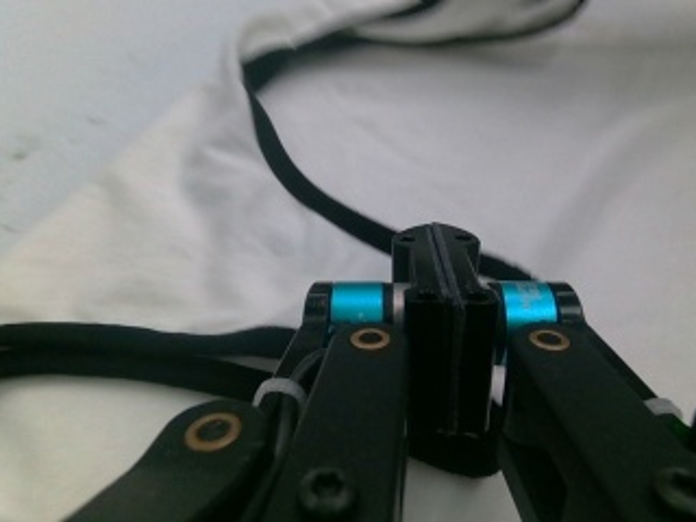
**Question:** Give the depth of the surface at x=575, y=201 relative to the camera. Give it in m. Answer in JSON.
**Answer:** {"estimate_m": 0.176}

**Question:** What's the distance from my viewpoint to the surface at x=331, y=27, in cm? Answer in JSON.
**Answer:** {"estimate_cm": 26.9}

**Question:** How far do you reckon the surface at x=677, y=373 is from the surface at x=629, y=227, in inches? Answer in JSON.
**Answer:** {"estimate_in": 2.3}

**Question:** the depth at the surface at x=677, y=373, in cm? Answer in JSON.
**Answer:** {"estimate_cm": 12.9}

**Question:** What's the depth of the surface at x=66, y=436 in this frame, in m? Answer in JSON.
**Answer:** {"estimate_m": 0.128}

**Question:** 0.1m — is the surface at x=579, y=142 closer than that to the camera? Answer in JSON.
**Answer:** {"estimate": false}

